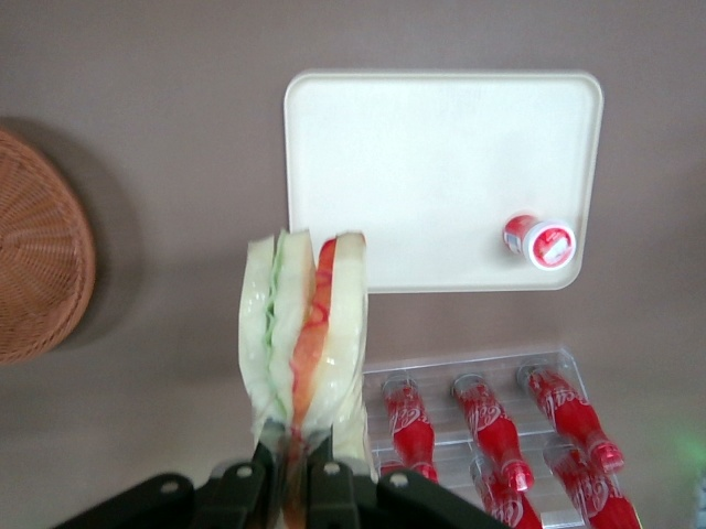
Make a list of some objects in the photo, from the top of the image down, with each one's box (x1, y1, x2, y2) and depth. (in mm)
white rectangular tray: [285, 72, 602, 292]; 532 mm
brown wicker basket: [0, 129, 95, 365]; 524 mm
red and white container: [503, 215, 577, 271]; 490 mm
clear plastic bin: [363, 348, 587, 529]; 641 mm
red soda bottle: [517, 365, 624, 473]; 510 mm
red soda bottle: [452, 374, 534, 492]; 518 mm
red soda bottle: [383, 377, 438, 483]; 498 mm
red soda bottle: [544, 439, 642, 529]; 462 mm
red soda bottle: [471, 456, 543, 529]; 474 mm

